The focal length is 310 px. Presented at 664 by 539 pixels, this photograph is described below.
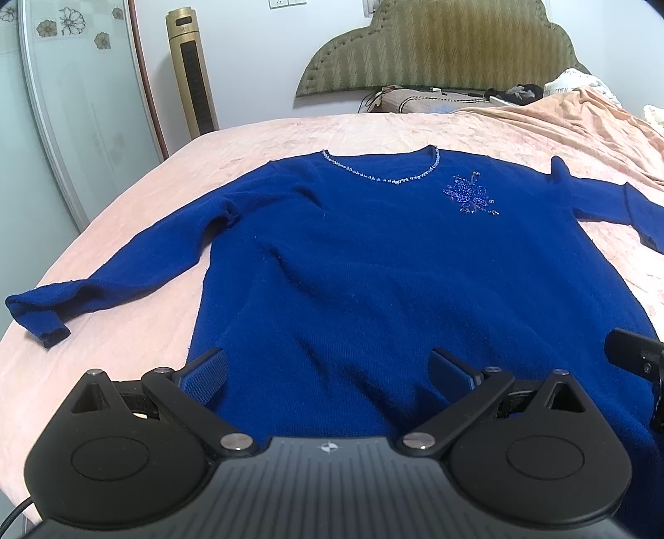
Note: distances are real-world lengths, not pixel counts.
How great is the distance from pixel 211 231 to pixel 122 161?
107.9 centimetres

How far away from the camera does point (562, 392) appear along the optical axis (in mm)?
75

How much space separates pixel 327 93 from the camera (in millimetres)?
1321

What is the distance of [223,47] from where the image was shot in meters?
1.107

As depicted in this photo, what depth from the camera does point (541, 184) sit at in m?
0.341

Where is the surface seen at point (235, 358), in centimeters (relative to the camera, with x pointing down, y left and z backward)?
(5.1, 5.7, -18.0)

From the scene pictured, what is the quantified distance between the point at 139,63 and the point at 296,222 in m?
1.494

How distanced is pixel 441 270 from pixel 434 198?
130 mm

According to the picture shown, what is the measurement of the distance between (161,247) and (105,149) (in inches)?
38.54

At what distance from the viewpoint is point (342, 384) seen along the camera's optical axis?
0.536 feet

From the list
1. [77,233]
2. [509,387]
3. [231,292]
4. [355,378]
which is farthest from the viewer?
[77,233]

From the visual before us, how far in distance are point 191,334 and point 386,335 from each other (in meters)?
0.137

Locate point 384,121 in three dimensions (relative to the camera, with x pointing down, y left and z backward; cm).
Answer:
(-34.3, -12.7, -62.7)

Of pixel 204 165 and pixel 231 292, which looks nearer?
pixel 231 292

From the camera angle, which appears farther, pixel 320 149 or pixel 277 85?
pixel 277 85

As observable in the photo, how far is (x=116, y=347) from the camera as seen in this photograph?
201mm

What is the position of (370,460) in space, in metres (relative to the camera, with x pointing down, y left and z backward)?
(0.037, -0.009, -0.054)

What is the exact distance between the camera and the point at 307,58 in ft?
3.928

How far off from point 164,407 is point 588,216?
44.1 cm

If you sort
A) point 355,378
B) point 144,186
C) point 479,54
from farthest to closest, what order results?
point 479,54 > point 144,186 > point 355,378

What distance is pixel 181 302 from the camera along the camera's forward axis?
0.236 meters

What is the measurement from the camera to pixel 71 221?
0.704 metres

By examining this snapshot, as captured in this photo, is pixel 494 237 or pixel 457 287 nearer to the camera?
pixel 457 287
